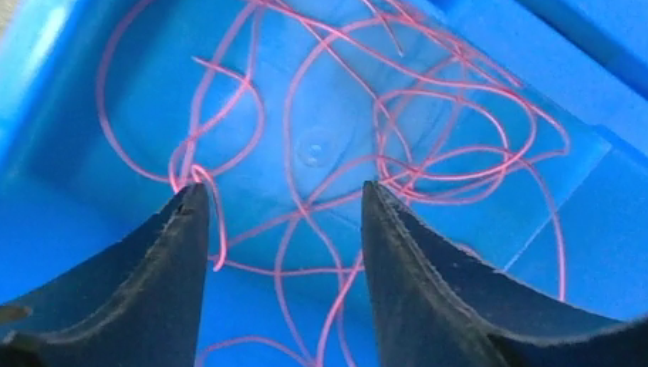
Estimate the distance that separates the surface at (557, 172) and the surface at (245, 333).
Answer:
Approximately 14.7 centimeters
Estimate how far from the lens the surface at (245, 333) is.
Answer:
Approximately 23.4 centimeters
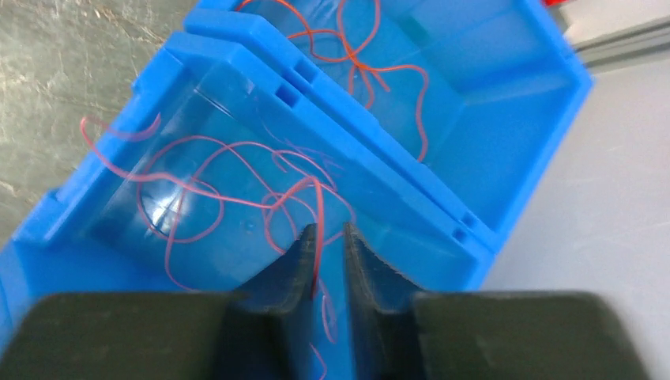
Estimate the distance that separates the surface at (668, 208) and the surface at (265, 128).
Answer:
Approximately 30.1 centimeters
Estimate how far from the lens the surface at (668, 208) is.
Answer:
Approximately 25.0 centimeters
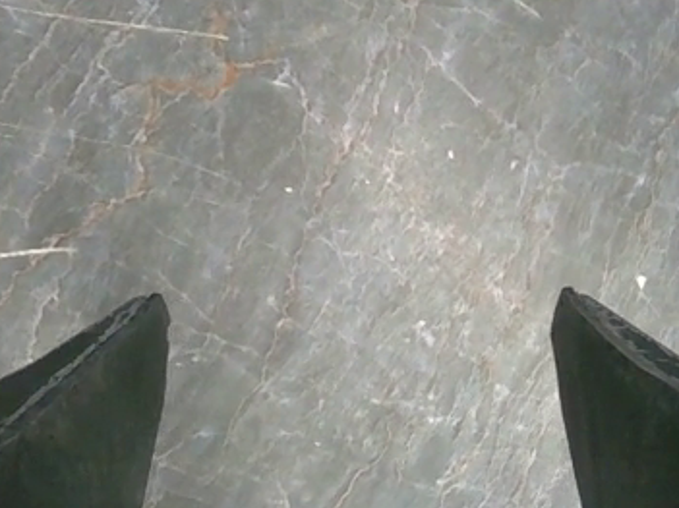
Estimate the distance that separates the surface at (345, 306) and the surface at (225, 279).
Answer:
Approximately 4.5 centimeters
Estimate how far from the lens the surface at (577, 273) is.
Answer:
Approximately 32.9 centimeters
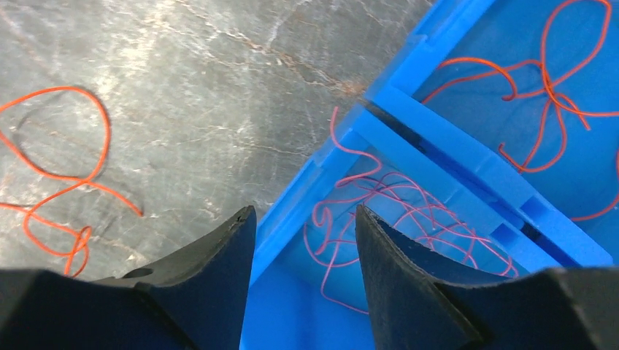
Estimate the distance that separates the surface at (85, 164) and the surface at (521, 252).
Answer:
Approximately 27.6 centimeters
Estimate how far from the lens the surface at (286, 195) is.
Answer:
Approximately 20.7 centimeters
